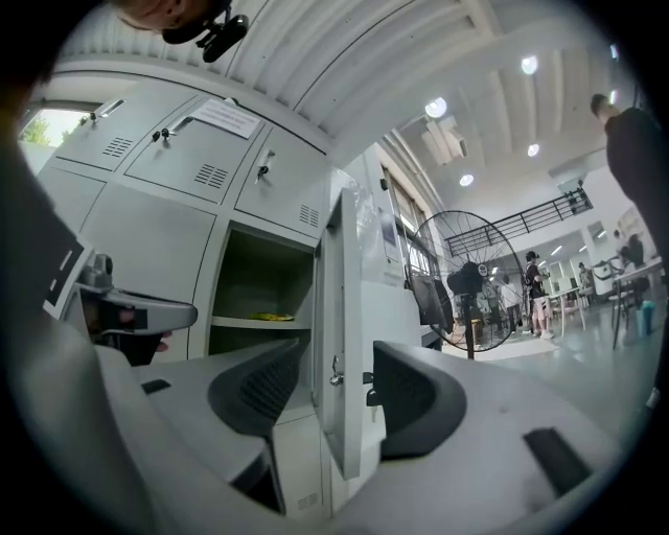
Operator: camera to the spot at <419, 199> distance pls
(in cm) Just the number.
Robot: 461.2
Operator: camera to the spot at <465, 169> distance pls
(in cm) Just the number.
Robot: 361.7
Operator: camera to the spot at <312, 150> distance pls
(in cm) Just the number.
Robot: 58.2
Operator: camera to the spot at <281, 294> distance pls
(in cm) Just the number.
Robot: 71.4
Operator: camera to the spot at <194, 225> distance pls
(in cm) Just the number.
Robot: 25.6
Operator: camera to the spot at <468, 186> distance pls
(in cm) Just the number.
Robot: 403.0
